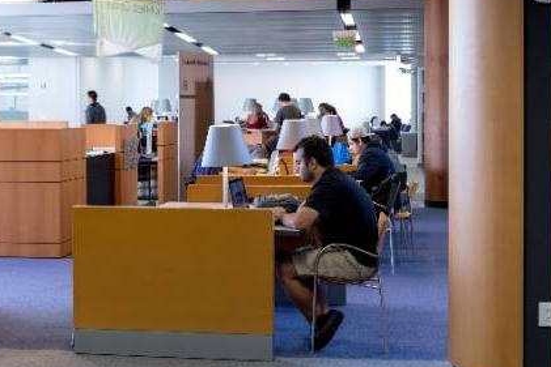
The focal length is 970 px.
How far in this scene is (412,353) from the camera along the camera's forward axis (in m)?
5.67

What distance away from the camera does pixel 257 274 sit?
543 centimetres

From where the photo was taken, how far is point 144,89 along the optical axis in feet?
104

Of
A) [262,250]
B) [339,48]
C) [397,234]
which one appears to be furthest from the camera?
[339,48]

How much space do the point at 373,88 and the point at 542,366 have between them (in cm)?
2973

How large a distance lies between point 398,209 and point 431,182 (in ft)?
13.7

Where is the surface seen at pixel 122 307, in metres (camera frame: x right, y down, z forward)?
(-0.87, 0.70, 5.52)

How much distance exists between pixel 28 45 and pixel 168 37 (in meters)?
4.32

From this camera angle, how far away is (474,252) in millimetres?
4824

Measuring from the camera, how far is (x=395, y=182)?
315 inches

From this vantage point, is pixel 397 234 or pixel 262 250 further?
pixel 397 234

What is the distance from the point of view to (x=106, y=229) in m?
5.53

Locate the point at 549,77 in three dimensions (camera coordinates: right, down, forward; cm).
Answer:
(129, -50, 462)

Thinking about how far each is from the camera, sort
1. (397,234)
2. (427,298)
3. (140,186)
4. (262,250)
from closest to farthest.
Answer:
(262,250), (427,298), (397,234), (140,186)

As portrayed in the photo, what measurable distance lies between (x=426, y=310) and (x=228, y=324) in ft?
6.50

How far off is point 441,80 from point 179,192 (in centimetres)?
438

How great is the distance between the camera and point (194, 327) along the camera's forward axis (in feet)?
17.9

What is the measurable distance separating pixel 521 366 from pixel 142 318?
6.84 feet

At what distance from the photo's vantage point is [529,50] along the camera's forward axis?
4614mm

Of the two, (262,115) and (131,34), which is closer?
(131,34)

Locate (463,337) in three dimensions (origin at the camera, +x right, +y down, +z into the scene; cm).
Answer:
(94, 77, 491)

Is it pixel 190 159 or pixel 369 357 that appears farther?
pixel 190 159

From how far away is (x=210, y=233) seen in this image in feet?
17.9
